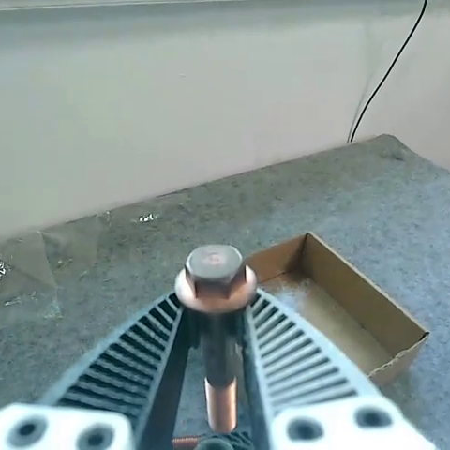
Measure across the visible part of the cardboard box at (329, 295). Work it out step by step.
True span ≈ 16.1 cm
Edge pixels: (271, 246), (410, 363)
Apparent span = √((410 - 271)² + (363 - 246)²) = 182 px
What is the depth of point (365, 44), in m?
0.624
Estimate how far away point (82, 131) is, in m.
0.469
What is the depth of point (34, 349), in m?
0.374
